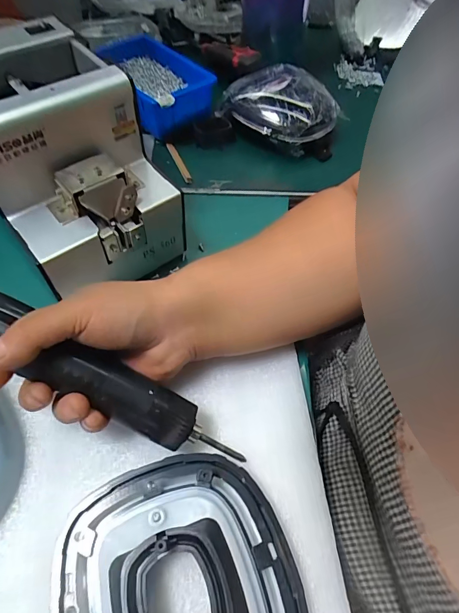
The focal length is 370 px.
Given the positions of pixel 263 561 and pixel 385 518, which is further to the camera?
pixel 385 518

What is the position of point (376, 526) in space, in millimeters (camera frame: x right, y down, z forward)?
(104, 156, 265)

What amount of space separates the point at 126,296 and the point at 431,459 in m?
0.19

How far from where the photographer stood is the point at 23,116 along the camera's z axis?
0.802ft

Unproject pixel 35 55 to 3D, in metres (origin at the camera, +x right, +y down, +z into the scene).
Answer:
(-0.154, -0.199, 0.297)

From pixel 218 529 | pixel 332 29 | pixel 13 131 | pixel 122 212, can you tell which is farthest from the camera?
pixel 332 29

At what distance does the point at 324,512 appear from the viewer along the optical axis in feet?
0.82

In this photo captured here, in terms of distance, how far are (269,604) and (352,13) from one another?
0.73 meters

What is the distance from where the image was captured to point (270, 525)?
0.764 feet

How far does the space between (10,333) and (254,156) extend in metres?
0.35

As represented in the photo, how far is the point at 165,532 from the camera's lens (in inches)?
8.26

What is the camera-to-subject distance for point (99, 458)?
10.22 inches

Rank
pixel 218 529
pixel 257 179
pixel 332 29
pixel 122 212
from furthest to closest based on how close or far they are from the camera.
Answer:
pixel 332 29, pixel 257 179, pixel 122 212, pixel 218 529

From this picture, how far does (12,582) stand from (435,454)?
252 millimetres

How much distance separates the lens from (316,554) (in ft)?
0.78

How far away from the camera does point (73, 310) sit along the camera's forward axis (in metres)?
0.22

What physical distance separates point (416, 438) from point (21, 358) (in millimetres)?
221

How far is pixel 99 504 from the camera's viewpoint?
0.23 metres

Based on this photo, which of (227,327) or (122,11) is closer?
(227,327)

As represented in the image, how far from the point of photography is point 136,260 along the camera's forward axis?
0.32 m

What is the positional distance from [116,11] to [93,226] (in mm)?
481

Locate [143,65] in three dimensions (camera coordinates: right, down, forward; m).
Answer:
(-0.113, -0.316, 0.492)

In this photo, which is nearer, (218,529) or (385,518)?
(218,529)
